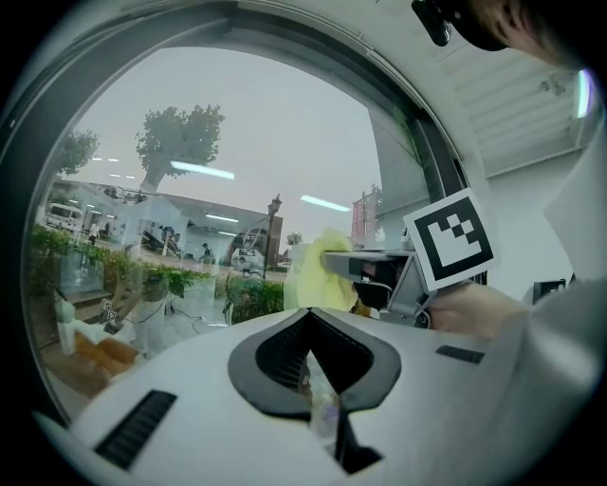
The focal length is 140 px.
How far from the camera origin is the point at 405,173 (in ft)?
2.769

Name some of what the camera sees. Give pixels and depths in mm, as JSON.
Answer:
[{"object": "cloth", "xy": [315, 271], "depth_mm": 202}]

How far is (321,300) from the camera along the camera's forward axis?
0.205 m

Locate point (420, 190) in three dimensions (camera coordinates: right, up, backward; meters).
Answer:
(0.834, 0.358, -0.840)

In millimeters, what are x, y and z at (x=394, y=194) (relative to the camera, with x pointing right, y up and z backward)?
(557, 287, -793)

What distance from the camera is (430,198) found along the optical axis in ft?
2.637

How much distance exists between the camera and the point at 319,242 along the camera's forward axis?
0.202m

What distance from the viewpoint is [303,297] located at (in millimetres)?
196

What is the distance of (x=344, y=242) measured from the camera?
8.00 inches

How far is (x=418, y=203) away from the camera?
2.698 feet

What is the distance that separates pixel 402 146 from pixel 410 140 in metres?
0.191

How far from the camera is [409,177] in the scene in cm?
83.7
